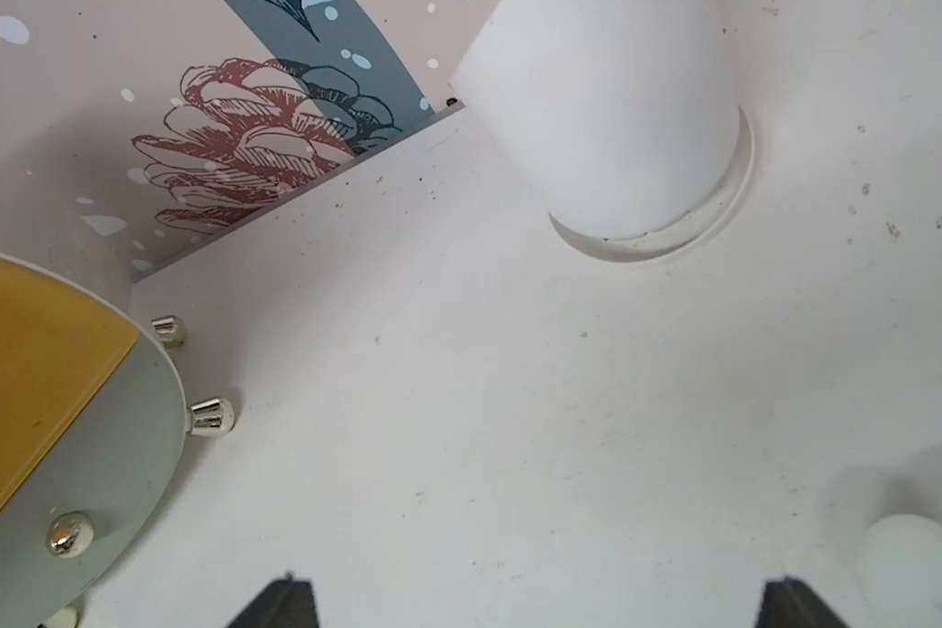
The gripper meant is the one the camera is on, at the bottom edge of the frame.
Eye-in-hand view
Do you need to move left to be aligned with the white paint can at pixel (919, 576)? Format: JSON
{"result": false}
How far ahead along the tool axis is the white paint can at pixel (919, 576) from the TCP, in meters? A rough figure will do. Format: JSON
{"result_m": 0.06}
